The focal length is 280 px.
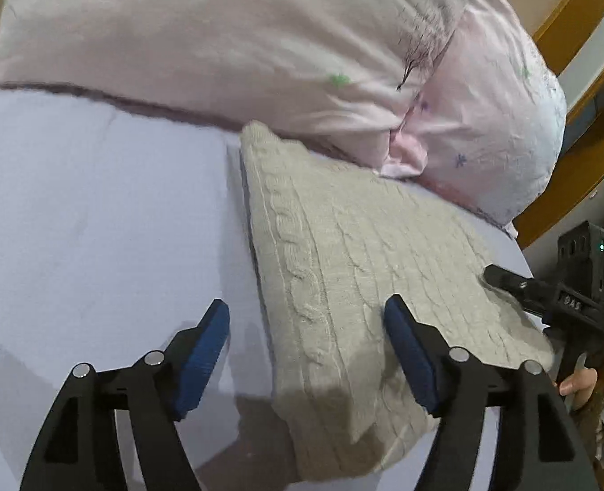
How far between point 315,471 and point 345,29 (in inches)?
11.62

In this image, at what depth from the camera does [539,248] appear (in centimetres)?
167.4

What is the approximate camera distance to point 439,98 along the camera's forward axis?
297mm

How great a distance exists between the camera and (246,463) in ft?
0.309

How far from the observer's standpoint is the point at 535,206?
4.977 ft

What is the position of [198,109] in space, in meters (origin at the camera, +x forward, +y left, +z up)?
(0.201, 0.089, 0.114)

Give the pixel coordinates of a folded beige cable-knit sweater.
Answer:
(354, 280)

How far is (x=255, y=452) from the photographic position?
3.91 inches

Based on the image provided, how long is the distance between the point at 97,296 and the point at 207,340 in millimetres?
72

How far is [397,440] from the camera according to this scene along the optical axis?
3.87 inches

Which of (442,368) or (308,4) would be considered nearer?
(442,368)

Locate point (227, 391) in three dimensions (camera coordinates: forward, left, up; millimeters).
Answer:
(114, 35, -69)

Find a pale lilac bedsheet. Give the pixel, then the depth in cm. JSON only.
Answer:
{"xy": [86, 231], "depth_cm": 12.2}

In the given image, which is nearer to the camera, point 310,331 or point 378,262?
point 310,331

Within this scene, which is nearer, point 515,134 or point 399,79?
point 399,79

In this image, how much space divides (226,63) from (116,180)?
0.118 metres

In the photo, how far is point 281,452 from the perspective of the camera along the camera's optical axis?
4.10 inches

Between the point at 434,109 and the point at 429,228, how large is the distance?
0.665ft

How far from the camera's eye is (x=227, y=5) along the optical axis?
0.134 meters
